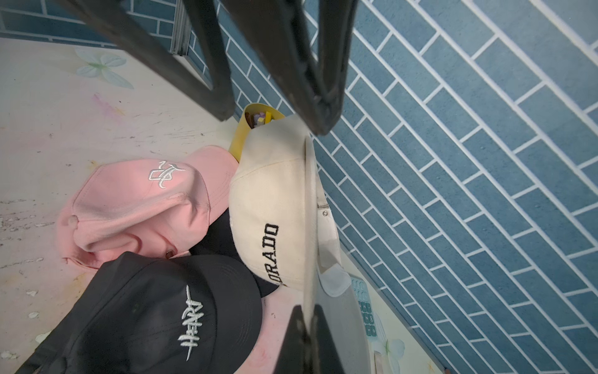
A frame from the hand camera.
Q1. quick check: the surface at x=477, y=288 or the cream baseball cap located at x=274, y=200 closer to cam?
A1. the cream baseball cap located at x=274, y=200

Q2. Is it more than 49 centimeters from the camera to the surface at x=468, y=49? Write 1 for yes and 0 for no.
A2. 0

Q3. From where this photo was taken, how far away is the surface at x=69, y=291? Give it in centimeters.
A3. around 25.9 centimeters

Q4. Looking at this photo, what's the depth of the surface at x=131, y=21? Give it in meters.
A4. around 0.072 meters

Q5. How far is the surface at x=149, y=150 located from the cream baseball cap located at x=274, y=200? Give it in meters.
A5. around 0.418 meters

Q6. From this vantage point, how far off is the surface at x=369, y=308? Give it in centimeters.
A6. around 49.2 centimeters

